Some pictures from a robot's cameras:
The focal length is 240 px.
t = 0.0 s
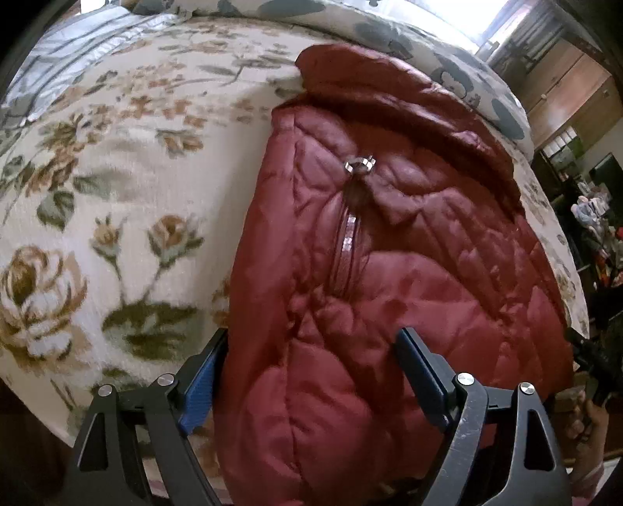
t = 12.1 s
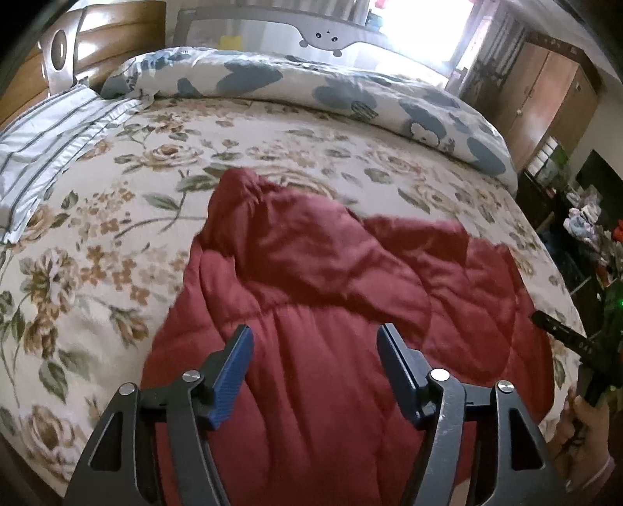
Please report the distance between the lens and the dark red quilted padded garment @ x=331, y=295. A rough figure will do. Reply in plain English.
It's 19 cm away.

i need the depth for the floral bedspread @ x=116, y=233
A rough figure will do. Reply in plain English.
29 cm, roughly.

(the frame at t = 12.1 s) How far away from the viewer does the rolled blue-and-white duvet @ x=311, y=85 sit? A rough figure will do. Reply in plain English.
Maybe 71 cm.

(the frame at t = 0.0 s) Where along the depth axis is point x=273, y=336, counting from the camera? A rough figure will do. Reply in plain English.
I'd estimate 10 cm.

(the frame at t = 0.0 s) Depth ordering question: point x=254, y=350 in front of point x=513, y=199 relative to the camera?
yes

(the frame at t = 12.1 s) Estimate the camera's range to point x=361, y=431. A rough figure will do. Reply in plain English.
13 cm or so.

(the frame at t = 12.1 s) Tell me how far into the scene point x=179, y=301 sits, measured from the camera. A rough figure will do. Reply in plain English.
I'd estimate 16 cm.

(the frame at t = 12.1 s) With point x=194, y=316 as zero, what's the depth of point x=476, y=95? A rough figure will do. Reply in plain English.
That's about 146 cm.

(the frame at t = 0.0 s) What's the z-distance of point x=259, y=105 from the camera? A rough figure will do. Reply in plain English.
It's 25 cm away.

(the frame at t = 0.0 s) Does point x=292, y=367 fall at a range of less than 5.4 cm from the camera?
no

